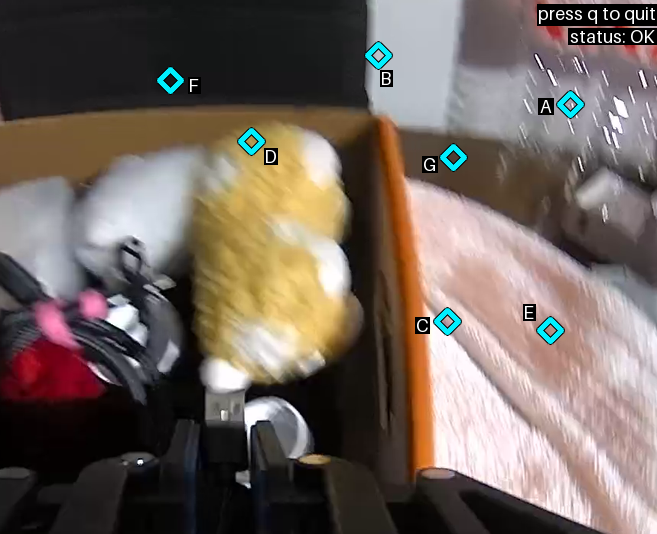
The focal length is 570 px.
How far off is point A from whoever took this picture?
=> Point A sits about 42.3 centimetres away.
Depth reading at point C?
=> Close to 25.5 centimetres.
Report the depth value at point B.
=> 42.4 centimetres or so.
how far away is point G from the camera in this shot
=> The depth is 43.0 centimetres.
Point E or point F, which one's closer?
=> The nearer one is point E.
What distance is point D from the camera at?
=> It's about 20.8 centimetres away.
